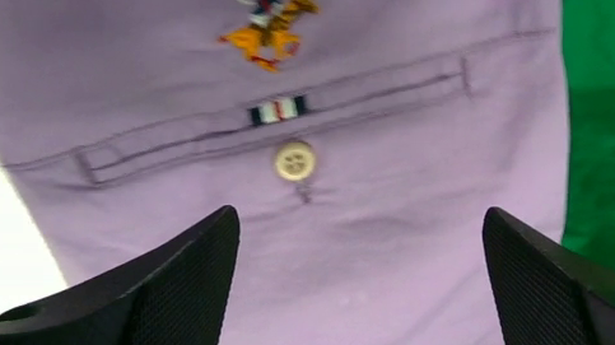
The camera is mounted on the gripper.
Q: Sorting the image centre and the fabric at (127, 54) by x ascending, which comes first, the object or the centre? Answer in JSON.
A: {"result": "the object"}
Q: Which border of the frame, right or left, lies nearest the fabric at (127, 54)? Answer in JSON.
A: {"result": "left"}
